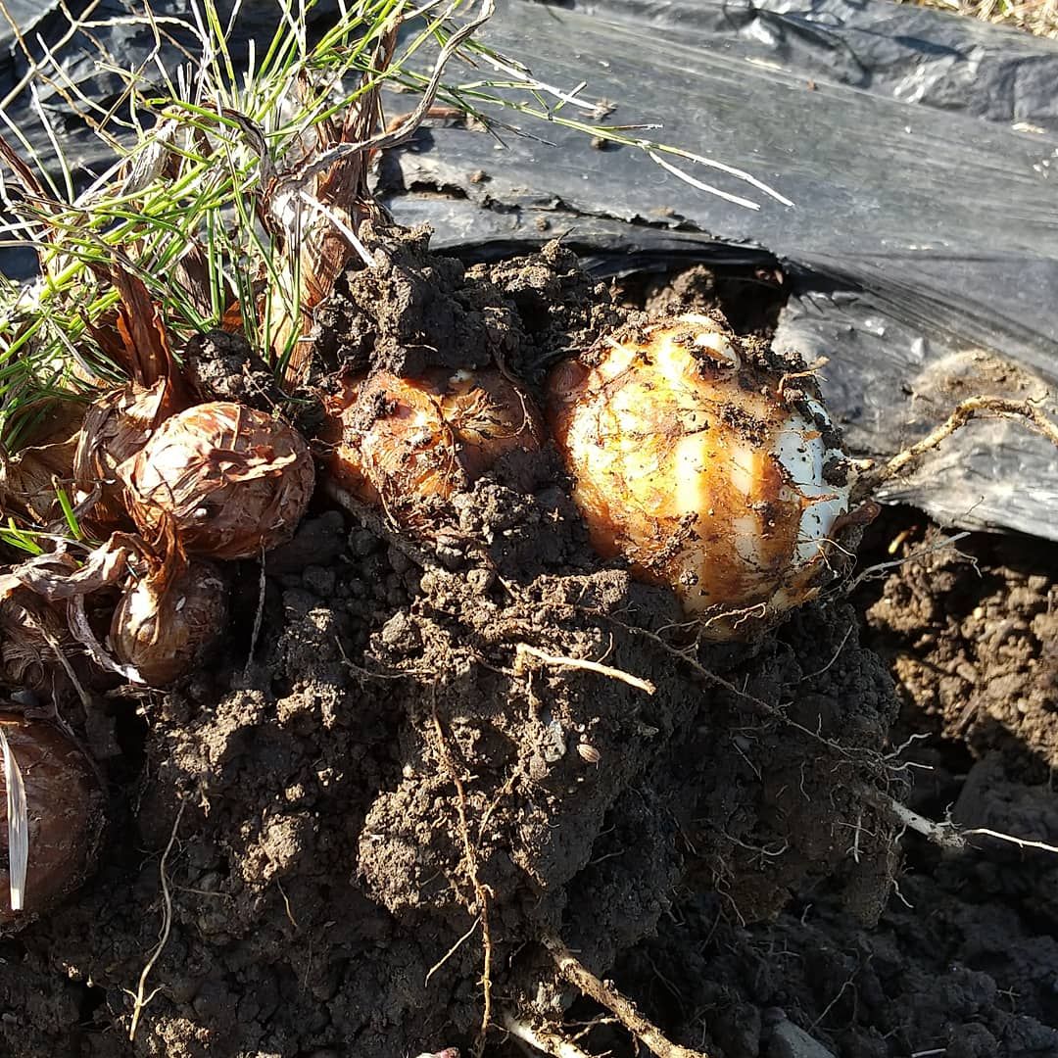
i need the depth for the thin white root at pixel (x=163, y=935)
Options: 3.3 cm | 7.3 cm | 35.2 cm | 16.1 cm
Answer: 35.2 cm
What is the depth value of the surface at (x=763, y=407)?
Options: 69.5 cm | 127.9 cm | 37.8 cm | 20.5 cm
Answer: 37.8 cm
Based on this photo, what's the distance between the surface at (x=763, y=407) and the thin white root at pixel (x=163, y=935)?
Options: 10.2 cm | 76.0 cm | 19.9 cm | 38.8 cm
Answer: 19.9 cm
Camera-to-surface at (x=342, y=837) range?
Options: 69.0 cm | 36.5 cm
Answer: 36.5 cm
